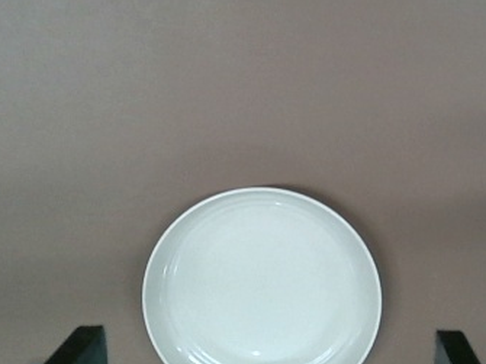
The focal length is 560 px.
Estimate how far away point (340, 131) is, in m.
0.46
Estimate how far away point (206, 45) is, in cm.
45.2
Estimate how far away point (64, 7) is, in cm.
45.0
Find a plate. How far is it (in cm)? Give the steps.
Position in the image: (261, 302)
Edge pixels: (142, 299), (380, 299)
Apparent size = 380 - 142 = 238 px
Real size ≈ 19.6 cm
Distance from the camera = focal length × real size / apparent size = 560 × 19.6 / 238 = 46.1 cm
